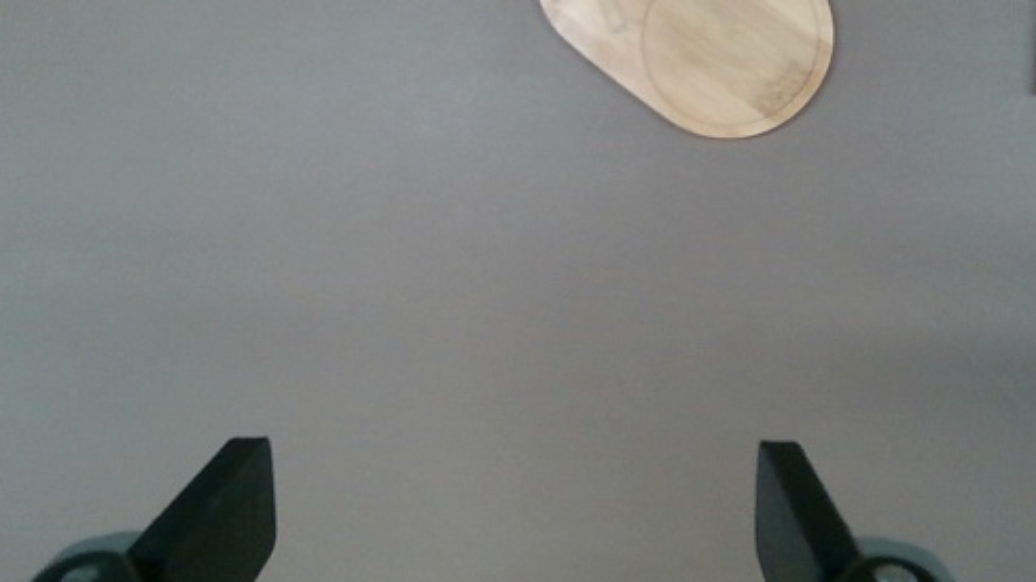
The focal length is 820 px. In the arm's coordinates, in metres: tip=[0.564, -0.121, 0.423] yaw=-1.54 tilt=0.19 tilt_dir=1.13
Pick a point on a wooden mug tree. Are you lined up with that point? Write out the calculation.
Wooden mug tree: at (708, 20)
Going straight down, the gripper lands at: (657, 264)
Offset right in the image ~ 0.039 m
Offset up in the image ~ 0.169 m
Image right, in the arm's axes = (cos(yaw), sin(yaw)) = (cos(-1.54), sin(-1.54)) = (0.031, -1.000)
Image up, in the arm's axes = (-sin(yaw), cos(yaw)) = (1.000, 0.031)
Move = offset right * image right + offset up * image up = 0.039 * (0.031, -1.000) + 0.169 * (1.000, 0.031) = (0.170, -0.034) m
Target = tip + move = (0.564, -0.121) + (0.170, -0.034) = (0.734, -0.155) m
Distance to move = sqrt(0.170**2 + (-0.034)**2) = 0.173 m
Lined up (within 0.02 m)? 0.173 >= 0.02, so no
